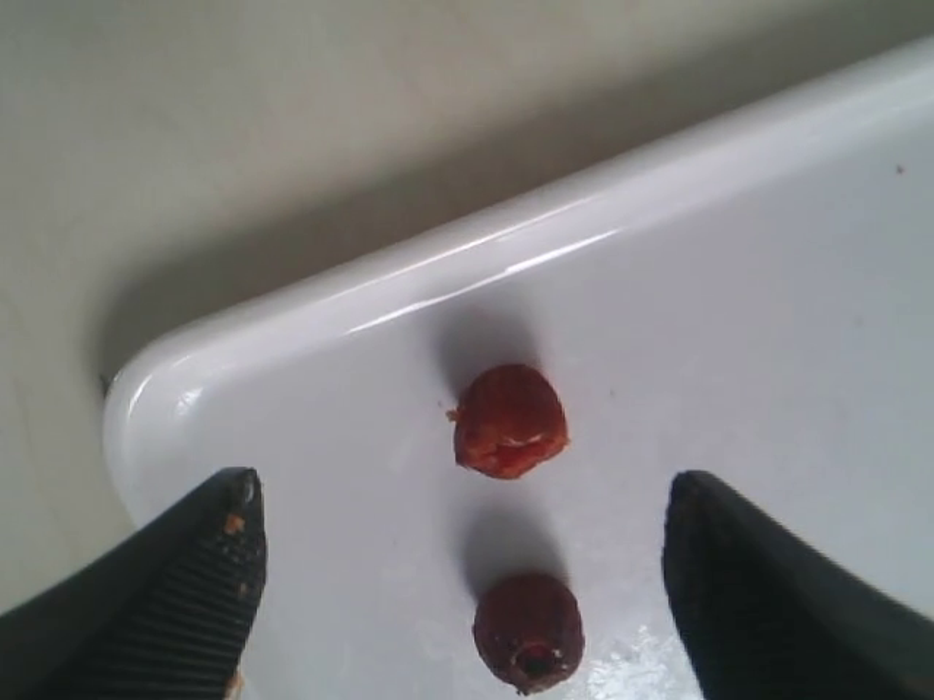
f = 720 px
* **the orange-red torn date seen at (508,419) width estimate:** 27 mm
* **depth of the dark date seen at (529,632):** 179 mm
* **distance camera to the white tray seen at (759,235):** 171 mm
